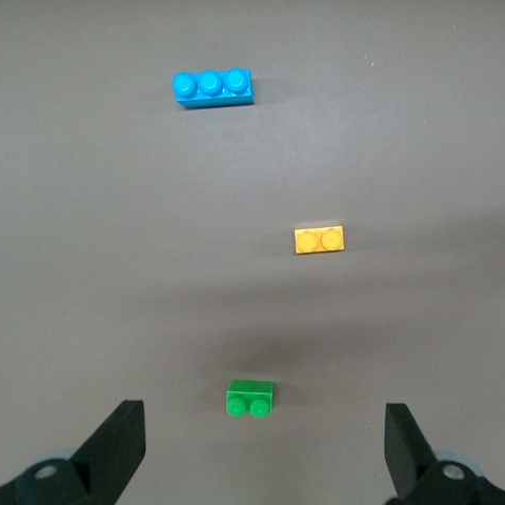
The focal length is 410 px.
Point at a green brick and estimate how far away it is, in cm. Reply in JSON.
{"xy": [250, 397], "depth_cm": 56.1}
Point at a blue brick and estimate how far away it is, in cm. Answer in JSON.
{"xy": [213, 88], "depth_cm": 48.7}
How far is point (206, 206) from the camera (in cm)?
55.9
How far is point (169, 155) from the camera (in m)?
0.549
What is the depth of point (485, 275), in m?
0.575
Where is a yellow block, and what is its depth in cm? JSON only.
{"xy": [311, 239], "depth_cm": 52.8}
